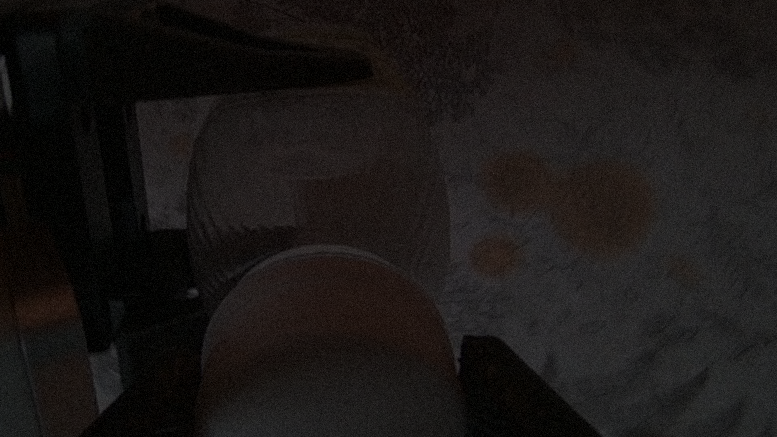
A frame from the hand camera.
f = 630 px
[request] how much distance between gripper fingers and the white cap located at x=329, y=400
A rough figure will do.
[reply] 1 centimetre
